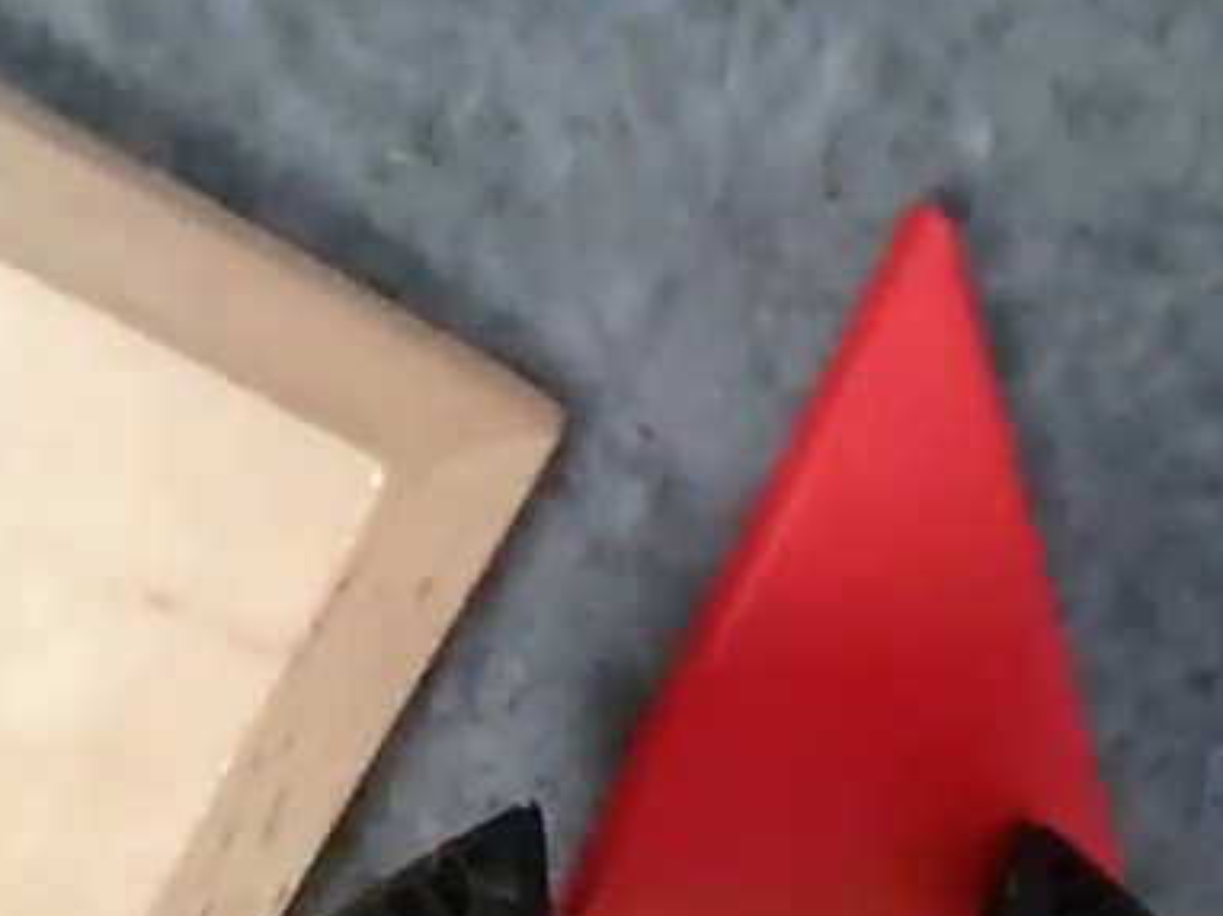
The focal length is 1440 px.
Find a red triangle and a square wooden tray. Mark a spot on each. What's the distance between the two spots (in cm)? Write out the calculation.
Red triangle: at (862, 722), depth ≈ 11.9 cm
Square wooden tray: at (56, 523), depth ≈ 11.1 cm
Offset across the image ≈ 6.5 cm
Depth offset = 11.9 - 11.1 = 0.8 cm
Total distance = sqrt(offset across the image^2 + depth offset^2) = sqrt(6.5^2 + 0.8^2) = 6.5 cm
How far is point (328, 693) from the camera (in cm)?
11.1
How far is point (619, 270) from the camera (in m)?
0.108
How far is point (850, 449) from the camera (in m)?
0.109
